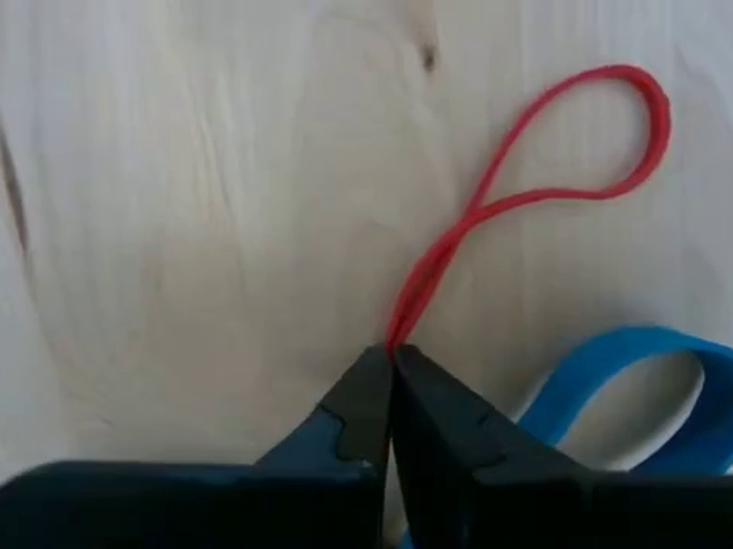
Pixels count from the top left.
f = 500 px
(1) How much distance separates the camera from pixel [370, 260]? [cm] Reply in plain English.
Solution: 10.7 cm.
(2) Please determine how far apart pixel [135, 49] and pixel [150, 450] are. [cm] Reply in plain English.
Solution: Straight line: 8.7 cm.
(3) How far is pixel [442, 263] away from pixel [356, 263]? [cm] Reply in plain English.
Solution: Roughly 1.8 cm in a straight line.
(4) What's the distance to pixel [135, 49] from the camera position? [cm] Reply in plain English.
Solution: Looks like 9.4 cm.
